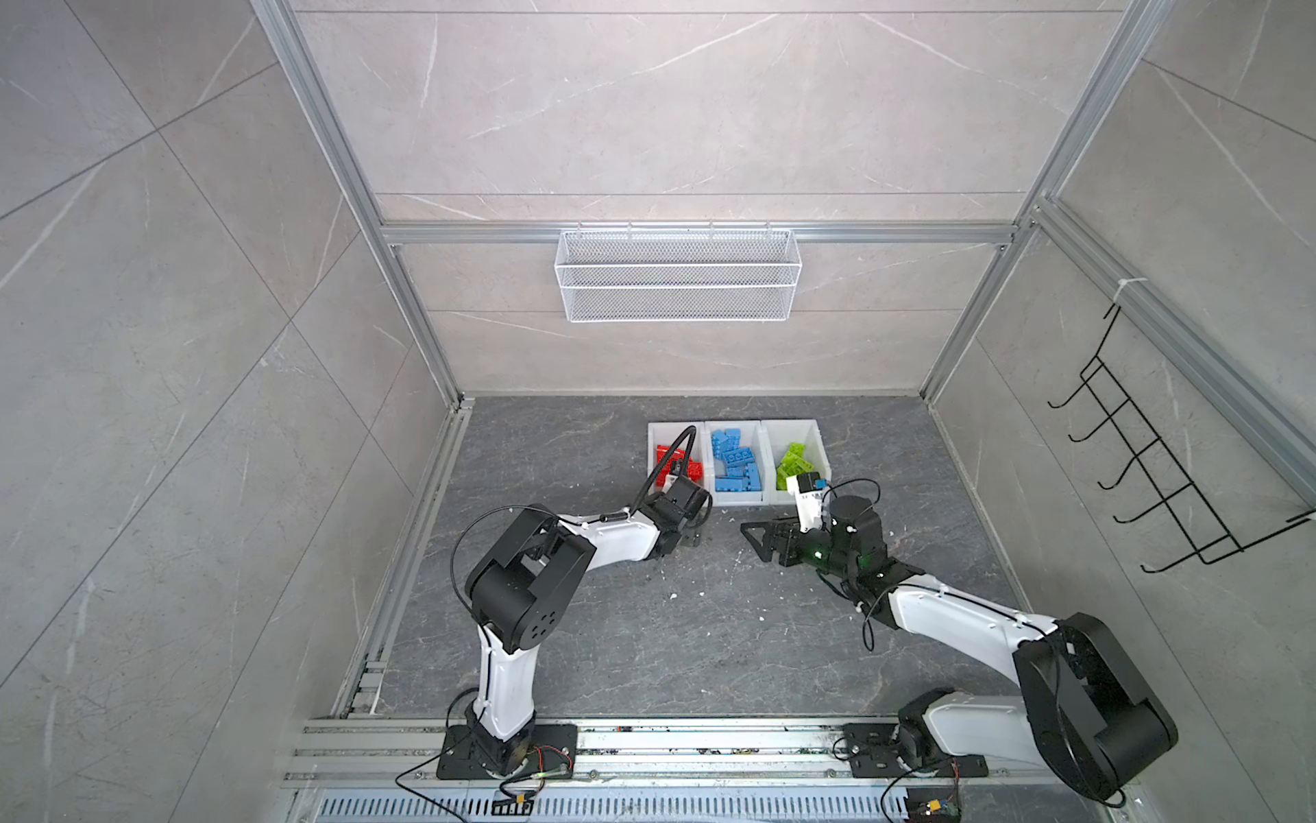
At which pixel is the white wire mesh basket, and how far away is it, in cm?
(711, 263), 93.9 cm
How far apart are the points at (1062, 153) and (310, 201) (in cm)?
122.5
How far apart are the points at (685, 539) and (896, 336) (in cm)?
69.1
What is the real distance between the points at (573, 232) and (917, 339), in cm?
80.2
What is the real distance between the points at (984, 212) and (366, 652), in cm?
138.4
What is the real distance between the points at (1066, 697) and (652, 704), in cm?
55.8
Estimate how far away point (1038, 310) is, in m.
0.929
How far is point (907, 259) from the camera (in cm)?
100.2
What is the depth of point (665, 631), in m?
0.868
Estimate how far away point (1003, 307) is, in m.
1.020
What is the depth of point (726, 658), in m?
0.843
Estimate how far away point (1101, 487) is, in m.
0.729
